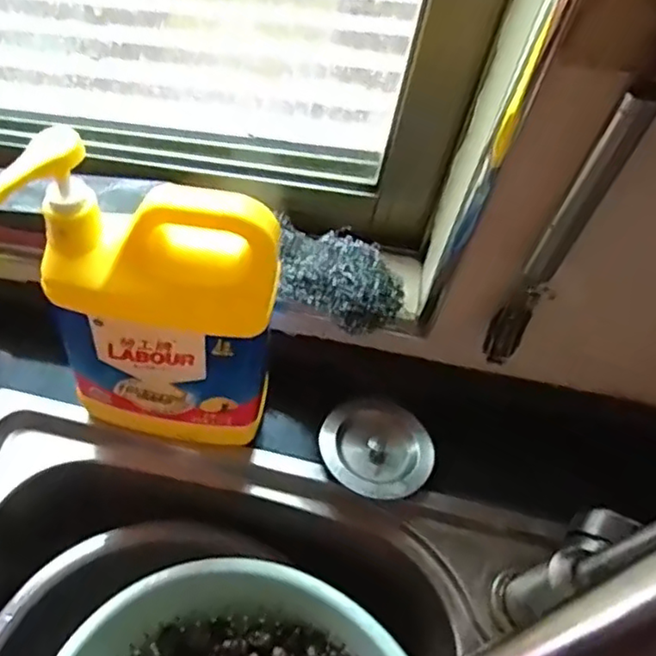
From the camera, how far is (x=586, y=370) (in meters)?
0.452

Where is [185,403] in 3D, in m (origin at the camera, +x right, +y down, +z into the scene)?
(-0.107, 0.054, 0.444)

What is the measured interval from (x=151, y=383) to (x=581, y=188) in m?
0.279

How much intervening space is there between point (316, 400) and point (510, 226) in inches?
10.59

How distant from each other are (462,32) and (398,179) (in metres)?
0.115

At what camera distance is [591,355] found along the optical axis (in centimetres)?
44.9

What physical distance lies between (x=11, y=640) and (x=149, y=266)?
0.329m

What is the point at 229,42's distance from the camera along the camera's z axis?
0.879 metres

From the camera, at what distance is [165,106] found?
2.773 feet

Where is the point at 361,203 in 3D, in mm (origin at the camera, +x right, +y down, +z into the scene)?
(18, -97, 508)

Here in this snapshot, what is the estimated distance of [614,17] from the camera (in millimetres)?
296

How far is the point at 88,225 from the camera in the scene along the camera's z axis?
0.354 metres

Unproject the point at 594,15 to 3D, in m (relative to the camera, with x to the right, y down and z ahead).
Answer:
(0.104, -0.131, 0.297)

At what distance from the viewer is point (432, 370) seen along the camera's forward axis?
579 mm

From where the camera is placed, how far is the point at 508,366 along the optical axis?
466 mm

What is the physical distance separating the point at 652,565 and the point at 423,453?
354 mm

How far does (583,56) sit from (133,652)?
0.471 meters

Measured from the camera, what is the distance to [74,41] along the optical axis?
74.8 centimetres
